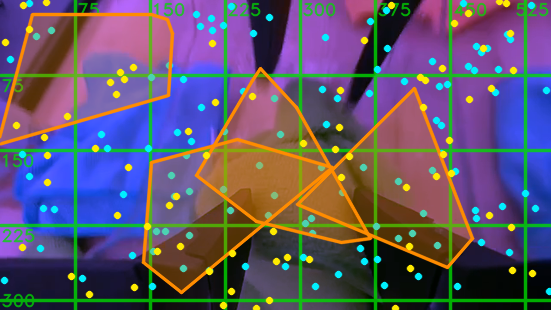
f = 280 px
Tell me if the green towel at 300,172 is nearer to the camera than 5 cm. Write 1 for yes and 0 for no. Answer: 0
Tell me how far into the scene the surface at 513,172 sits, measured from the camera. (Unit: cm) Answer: approx. 19.4 cm
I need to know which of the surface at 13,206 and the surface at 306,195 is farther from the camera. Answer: the surface at 13,206
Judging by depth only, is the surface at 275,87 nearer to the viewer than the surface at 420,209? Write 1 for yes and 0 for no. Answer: 0
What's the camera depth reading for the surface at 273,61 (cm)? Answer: approx. 13.3 cm
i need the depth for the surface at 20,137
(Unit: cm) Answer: approx. 23.6 cm
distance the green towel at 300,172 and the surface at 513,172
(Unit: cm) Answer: approx. 17.7 cm
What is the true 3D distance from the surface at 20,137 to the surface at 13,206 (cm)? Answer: approx. 7.9 cm
